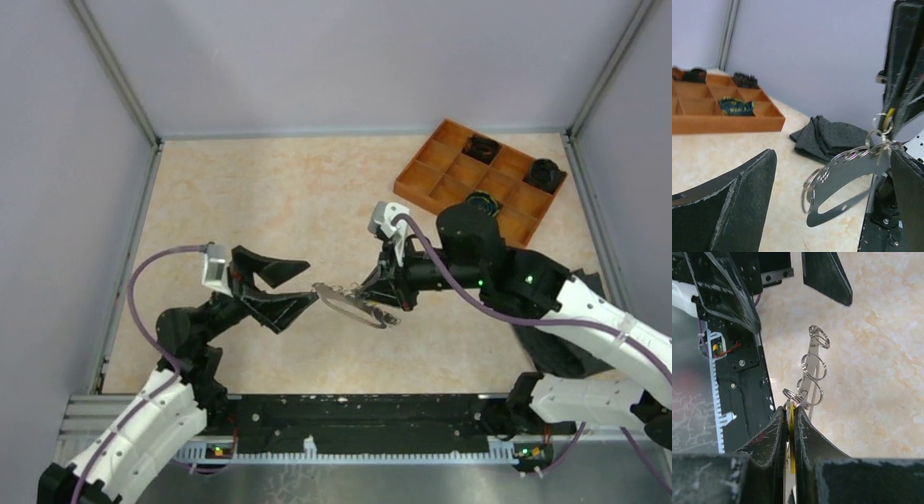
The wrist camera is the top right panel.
> Where along the depth axis is the spot at pixel (901,35), counting from the camera?
(A) 198 mm
(B) 319 mm
(C) 512 mm
(D) 822 mm
A
> Where along the depth axis is the tag @ (890,112), counting from the camera?
(A) 318 mm
(B) 194 mm
B
> Where along the depth axis is the dark cloth @ (825,139), counting from the camera?
(A) 672 mm
(B) 277 mm
(C) 1047 mm
(D) 432 mm
A
> Where along the depth axis is the spot at pixel (856,117), counting from the camera?
(A) 843 mm
(B) 1256 mm
A
> Where along the depth axis is the spot at pixel (900,92), counting from the camera?
(A) 42 mm
(B) 198 mm
(C) 429 mm
(D) 92 mm
B
> Where along the depth axis is the spot at pixel (716,10), counting from the camera?
(A) 583 mm
(B) 841 mm
(C) 1213 mm
(D) 405 mm
B
